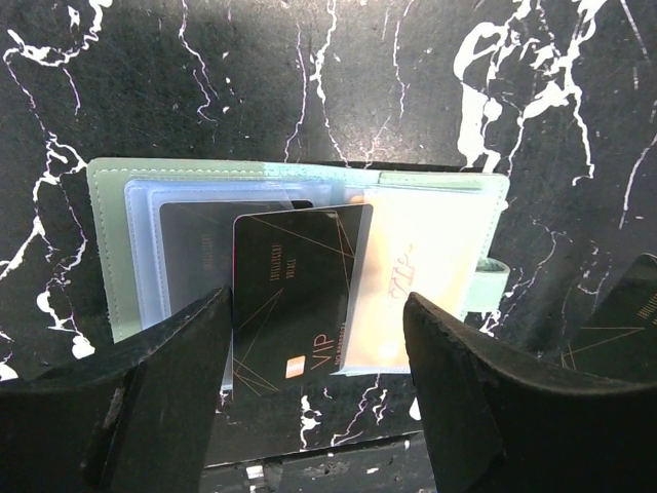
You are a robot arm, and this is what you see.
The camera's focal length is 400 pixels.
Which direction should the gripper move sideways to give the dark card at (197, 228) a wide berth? right
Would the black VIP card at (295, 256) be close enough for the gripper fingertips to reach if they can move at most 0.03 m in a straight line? yes
